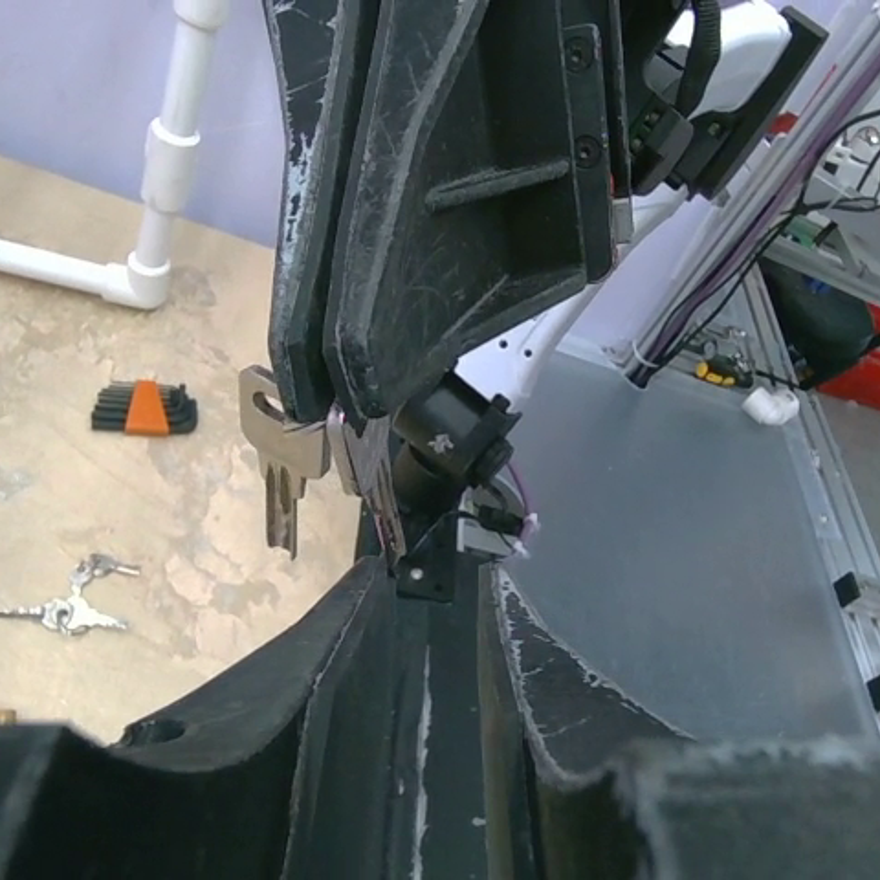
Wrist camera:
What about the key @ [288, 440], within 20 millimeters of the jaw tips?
No

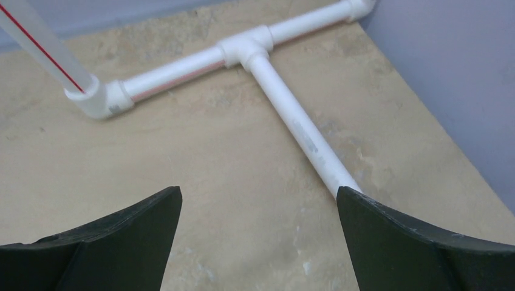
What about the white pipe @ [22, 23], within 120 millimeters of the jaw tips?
No

